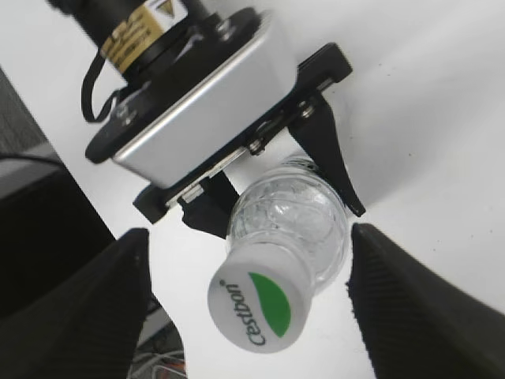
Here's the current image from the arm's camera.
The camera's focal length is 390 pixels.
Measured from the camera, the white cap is twelve centimetres away.
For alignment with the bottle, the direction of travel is right.
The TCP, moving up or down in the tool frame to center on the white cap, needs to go one centimetre down.
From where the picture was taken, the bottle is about fifteen centimetres away.
